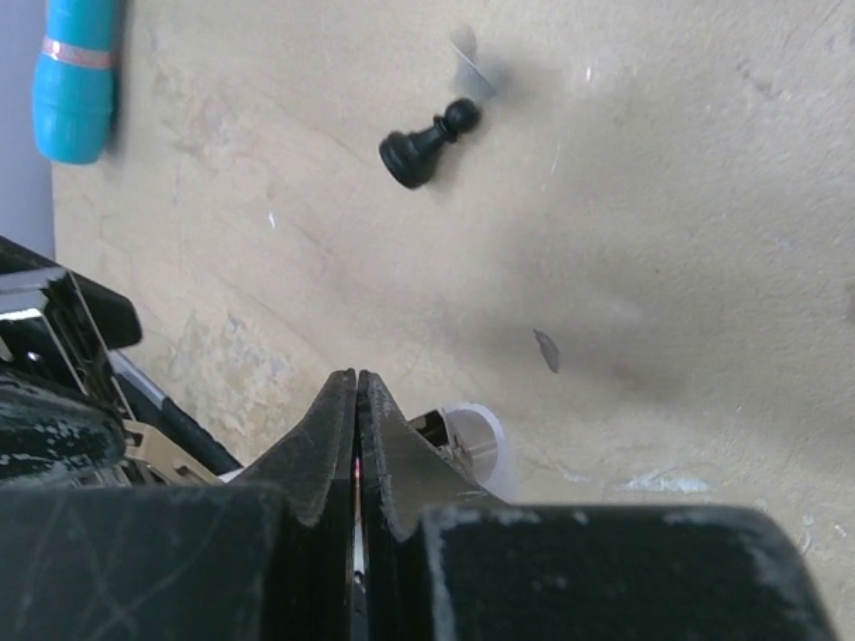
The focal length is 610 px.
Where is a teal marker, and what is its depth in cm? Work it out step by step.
Location: (72, 76)
Edges: (39, 60), (112, 65)
Apparent span = √((112 − 39)² + (65 − 60)²) = 73 px
Actual span ≈ 3.9 cm
Depth = focal length × actual span ÷ apparent span = 610 × 3.9 ÷ 73 = 32.6 cm
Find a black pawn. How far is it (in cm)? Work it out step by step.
Location: (407, 151)
Edges: (388, 168), (477, 123)
Apparent span = √((477 − 388)² + (168 − 123)²) = 100 px
Actual span ≈ 3.2 cm
Depth = focal length × actual span ÷ apparent span = 610 × 3.2 ÷ 100 = 19.5 cm
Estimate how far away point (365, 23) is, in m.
0.225
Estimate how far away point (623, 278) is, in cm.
17.3
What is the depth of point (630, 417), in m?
0.179
